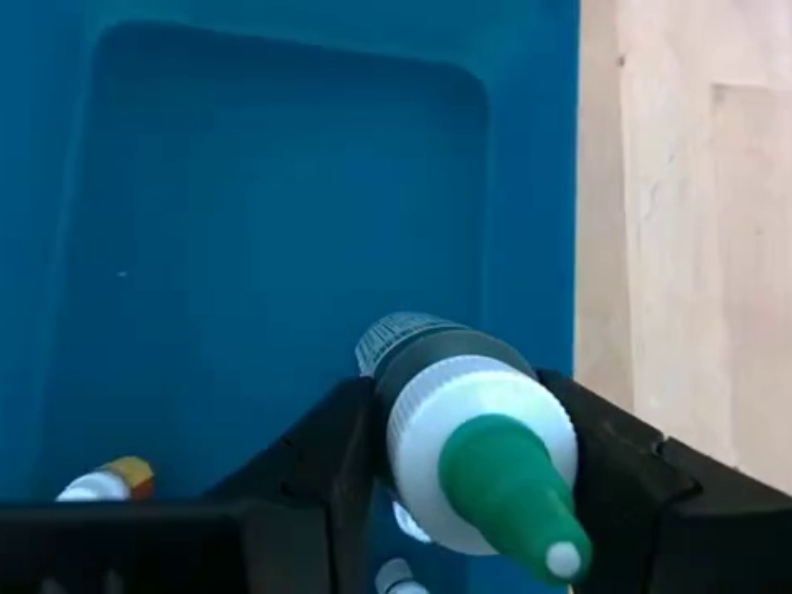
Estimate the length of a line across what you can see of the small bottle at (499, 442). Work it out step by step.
Actual span ≈ 2.7 cm
Edges: (391, 474), (569, 423)
Apparent span = √((569 - 391)² + (474 - 423)²) = 185 px
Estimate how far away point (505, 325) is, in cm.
20.8
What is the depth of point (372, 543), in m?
0.203
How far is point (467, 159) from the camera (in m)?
0.230
